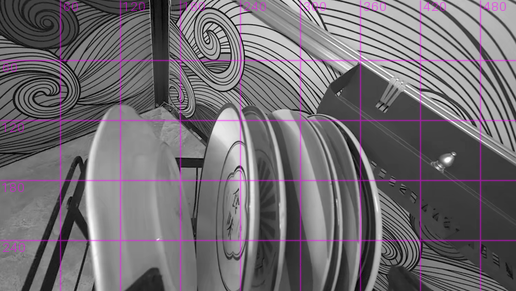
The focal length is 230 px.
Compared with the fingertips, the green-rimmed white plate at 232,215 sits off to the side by 4.0 centimetres to the left.
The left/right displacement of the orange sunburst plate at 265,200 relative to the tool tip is 0.4 centimetres to the left.
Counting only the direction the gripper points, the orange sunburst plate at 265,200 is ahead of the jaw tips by 6.5 centimetres.
